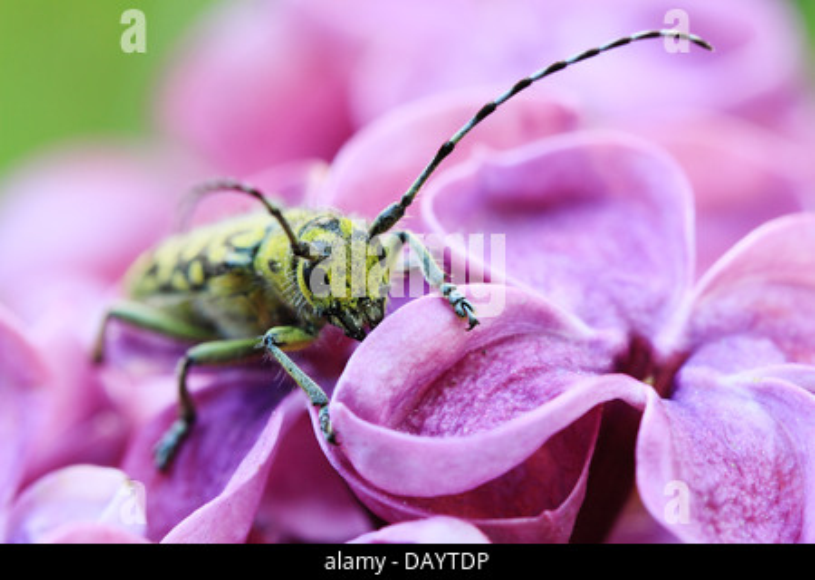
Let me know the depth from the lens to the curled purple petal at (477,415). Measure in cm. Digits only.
4.2
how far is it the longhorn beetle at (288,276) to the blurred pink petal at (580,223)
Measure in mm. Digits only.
9
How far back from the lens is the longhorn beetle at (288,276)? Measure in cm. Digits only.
4.6
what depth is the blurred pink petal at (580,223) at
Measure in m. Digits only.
0.050
